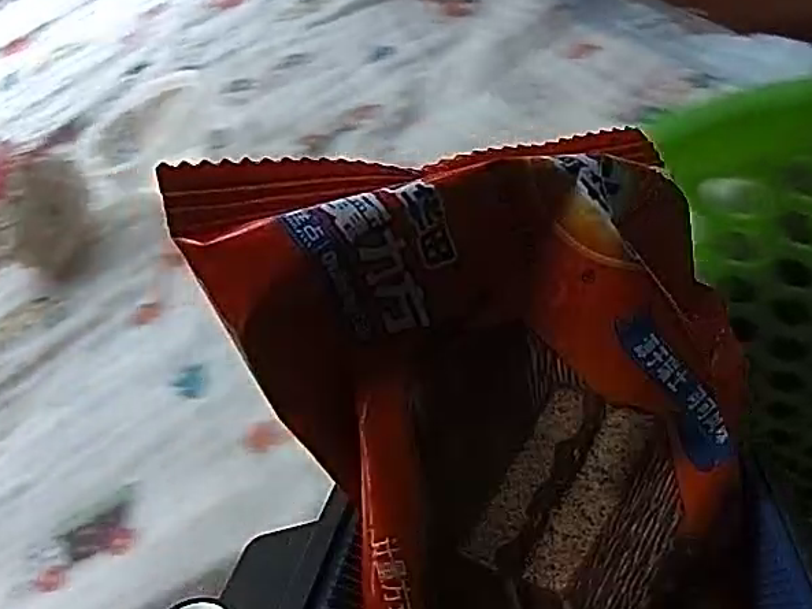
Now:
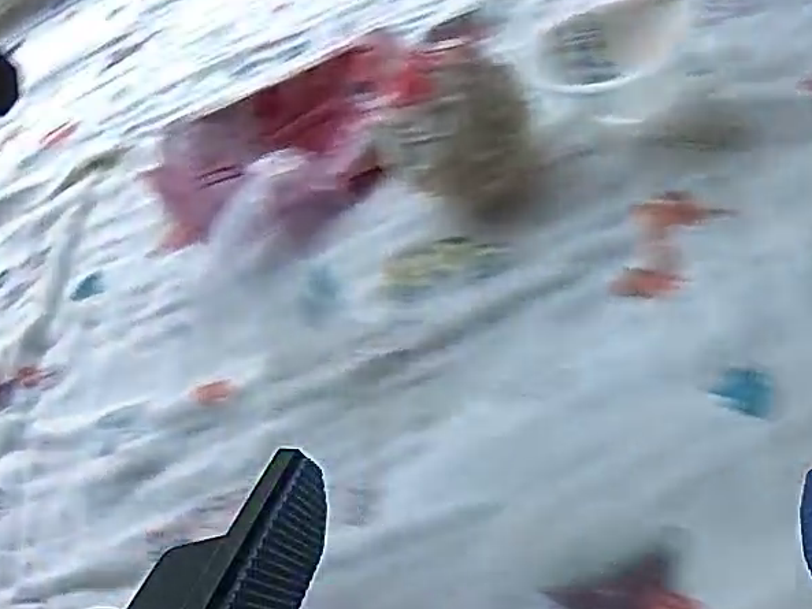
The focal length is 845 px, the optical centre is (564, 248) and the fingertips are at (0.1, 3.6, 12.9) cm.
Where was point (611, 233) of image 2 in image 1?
[135, 279]
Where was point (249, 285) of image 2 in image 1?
out of view
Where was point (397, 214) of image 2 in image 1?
[6, 286]
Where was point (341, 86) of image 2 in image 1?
out of view
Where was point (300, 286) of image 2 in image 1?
out of view
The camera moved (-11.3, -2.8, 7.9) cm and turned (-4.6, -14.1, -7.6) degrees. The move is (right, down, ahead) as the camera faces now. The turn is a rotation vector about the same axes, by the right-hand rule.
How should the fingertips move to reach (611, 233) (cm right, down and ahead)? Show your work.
Same point in image 1: (135, 279)
Lens distortion: too large to triangulate
Depth ≈ 28.1 cm
Right of the camera = (x - centre x) · depth / focal length = (611 - 564) · 28.1 / 845 = 1.6 cm
Down from the camera = (y - centre y) · depth / focal length = (233 - 248) · 28.1 / 845 = -0.5 cm
From the fingertips = (right, down, depth) - fingertips = (1.6, -0.5, 28.1) - (0.1, 3.6, 12.9) = (1.5, -4.1, 15.2) cm
Between the fingers? no
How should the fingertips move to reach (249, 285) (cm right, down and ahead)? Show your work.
Same point in image 1: out of view, so can't triangulate
Depth ≈ 30.8 cm
Right of the camera ≈ -12.0 cm
Down from the camera ≈ 1.4 cm
From the fingertips = (right, down, depth) - fingertips = (-12.0, 1.4, 30.8) - (0.1, 3.6, 12.9) = (-12.1, -2.2, 17.9) cm
Between the fingers? no
